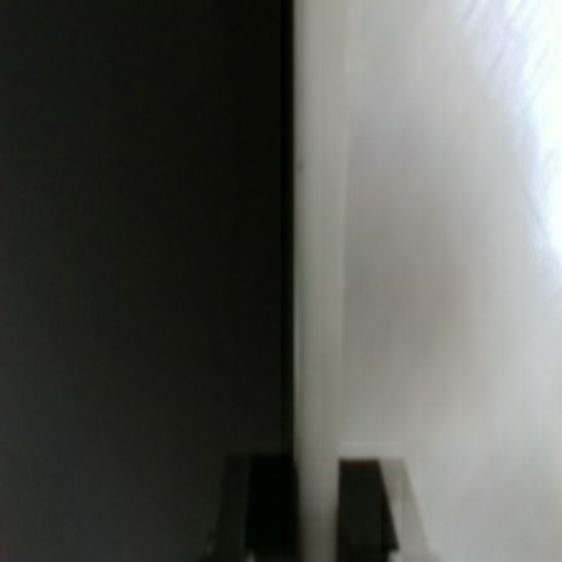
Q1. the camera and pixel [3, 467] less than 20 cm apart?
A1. Yep.

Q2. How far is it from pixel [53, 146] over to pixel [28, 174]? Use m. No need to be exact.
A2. 0.01

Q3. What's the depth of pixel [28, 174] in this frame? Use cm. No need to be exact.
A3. 11

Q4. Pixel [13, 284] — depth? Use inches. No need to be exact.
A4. 4

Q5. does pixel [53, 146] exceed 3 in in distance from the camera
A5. Yep.

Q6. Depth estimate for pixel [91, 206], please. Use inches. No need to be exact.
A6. 4

